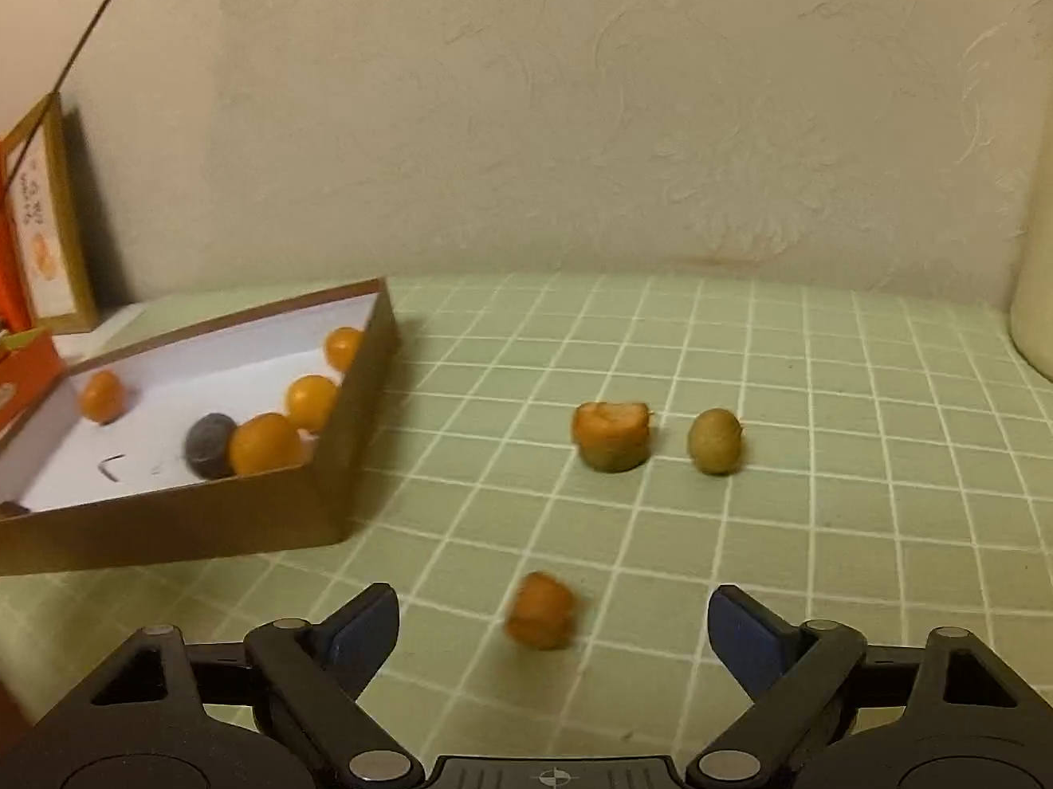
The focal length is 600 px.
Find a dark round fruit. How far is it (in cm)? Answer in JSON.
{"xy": [209, 442], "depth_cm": 29.4}
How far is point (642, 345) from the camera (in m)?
0.36
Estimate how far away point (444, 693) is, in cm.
19.4
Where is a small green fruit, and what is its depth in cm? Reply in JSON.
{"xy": [713, 440], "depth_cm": 25.4}
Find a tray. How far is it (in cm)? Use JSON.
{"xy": [349, 449], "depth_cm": 28.3}
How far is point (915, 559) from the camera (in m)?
0.21
